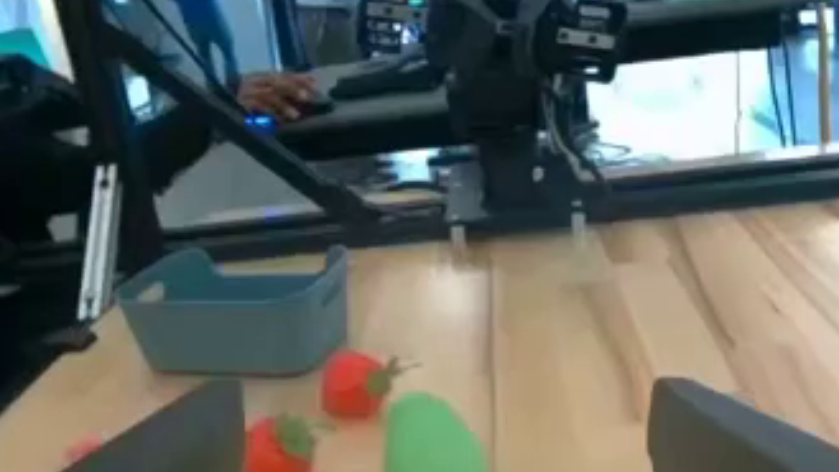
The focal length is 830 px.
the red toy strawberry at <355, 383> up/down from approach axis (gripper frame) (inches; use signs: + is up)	-7
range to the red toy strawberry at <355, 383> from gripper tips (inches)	15
